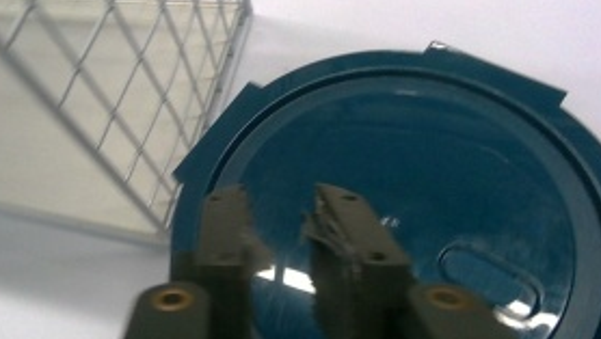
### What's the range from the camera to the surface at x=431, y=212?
The depth is 17.9 cm.

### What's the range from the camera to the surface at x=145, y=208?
The depth is 18.7 cm.

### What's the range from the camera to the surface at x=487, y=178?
The depth is 17.8 cm.

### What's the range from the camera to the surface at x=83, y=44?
The depth is 28.7 cm.

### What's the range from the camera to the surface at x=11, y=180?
The depth is 24.5 cm.

